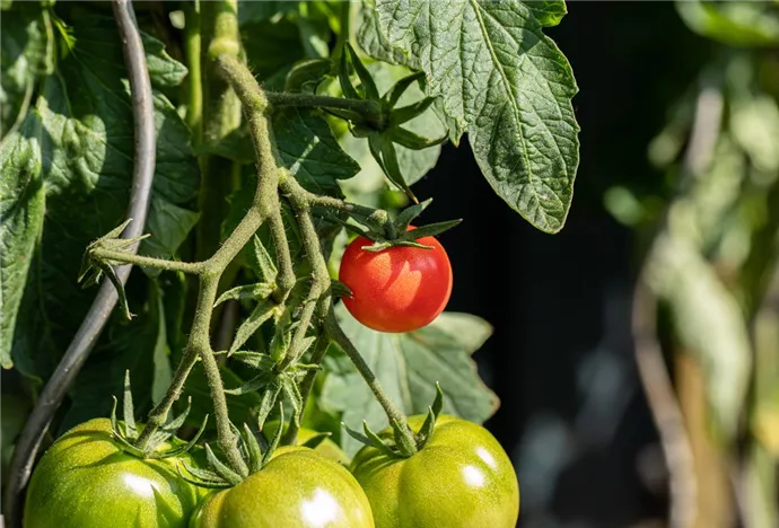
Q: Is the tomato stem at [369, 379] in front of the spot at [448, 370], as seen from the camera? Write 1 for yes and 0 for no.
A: 1
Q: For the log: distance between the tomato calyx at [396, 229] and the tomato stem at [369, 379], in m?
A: roughly 0.049 meters
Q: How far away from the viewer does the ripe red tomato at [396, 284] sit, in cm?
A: Roughly 46.5 centimeters from the viewpoint.
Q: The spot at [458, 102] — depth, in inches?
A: 17.9 inches from the camera.
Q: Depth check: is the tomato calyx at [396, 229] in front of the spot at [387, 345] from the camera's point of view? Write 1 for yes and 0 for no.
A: 1
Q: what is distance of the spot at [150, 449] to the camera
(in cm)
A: The depth is 44.8 centimeters.
